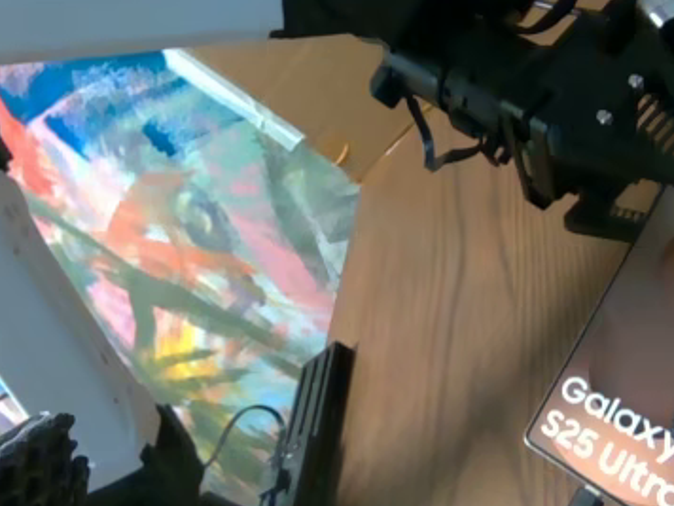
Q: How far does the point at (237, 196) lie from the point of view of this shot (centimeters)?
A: It's roughly 100.7 cm from the lens.
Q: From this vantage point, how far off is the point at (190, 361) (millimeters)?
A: Around 1317 mm.
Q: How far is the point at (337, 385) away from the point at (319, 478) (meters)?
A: Around 0.091 m.
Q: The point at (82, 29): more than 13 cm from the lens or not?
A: Yep.
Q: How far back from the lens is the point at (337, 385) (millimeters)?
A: 573 mm from the camera.
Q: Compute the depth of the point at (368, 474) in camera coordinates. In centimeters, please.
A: 46.9 cm or so.
